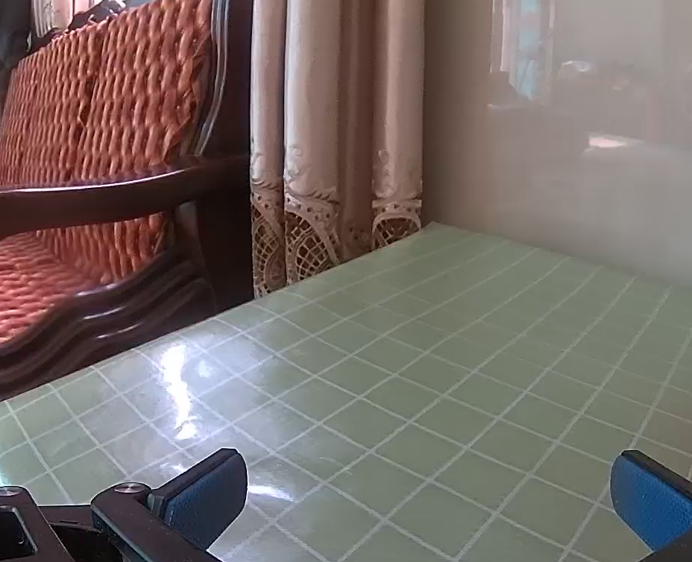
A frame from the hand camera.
Depth reading at the point at (558, 112)?
Answer: It's 54.7 centimetres away.
Work out how far the point at (654, 268) is from the camera's viewpoint.
Answer: 51.2 centimetres.
Is the point at (278, 179) more remote from the camera than the point at (590, 29)? Write 1 for yes and 0 for no.
Answer: 1
Now determine: the point at (425, 332) or the point at (61, 559), which is farther from the camera?
Answer: It would be the point at (425, 332).
camera to the point at (415, 61) distance pls
Answer: 60.0 centimetres.
Distance of the point at (278, 179) relative to the point at (61, 559)?
Answer: It's about 60.1 centimetres.
How far is it from the point at (425, 332) over to the point at (590, 29)?
Answer: Around 37.2 centimetres.
How far would I have to move to get from the point at (415, 61) to the point at (654, 268) in a straight line?
Answer: That's roughly 34.9 centimetres.
